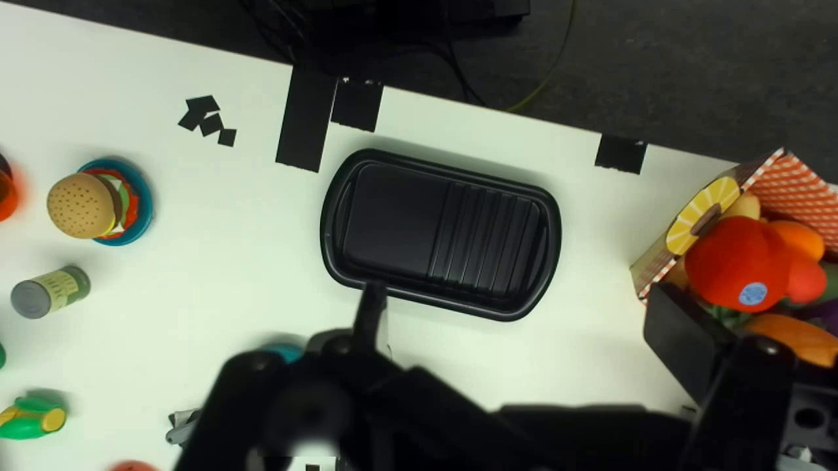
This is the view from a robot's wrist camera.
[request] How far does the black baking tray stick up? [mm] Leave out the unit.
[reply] 27
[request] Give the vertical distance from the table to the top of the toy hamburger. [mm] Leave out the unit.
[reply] 64
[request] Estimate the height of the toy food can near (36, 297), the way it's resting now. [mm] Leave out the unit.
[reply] 61
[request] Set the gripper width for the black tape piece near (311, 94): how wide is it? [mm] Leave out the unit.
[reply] 49
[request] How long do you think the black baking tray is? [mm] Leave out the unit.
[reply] 257
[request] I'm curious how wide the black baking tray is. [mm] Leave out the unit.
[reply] 149
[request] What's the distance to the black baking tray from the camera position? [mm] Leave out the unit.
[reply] 535
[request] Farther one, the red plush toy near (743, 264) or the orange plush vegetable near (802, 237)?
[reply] orange plush vegetable
